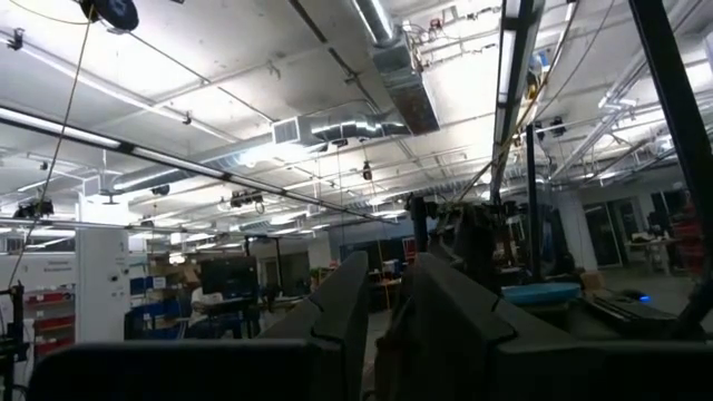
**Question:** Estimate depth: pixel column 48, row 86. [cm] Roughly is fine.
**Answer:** Pixel column 48, row 86 sits about 286 cm away.

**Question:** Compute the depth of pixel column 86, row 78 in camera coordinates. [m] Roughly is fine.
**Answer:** Looks like 2.87 m.

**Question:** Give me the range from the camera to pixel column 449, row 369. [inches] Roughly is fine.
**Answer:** Its depth is about 3 in.

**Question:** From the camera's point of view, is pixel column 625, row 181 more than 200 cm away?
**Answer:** Yes.

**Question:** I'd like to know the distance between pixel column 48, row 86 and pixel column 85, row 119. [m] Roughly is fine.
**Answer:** The distance is about 0.55 m.

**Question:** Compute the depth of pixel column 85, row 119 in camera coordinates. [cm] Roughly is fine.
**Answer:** Estimated at 338 cm.

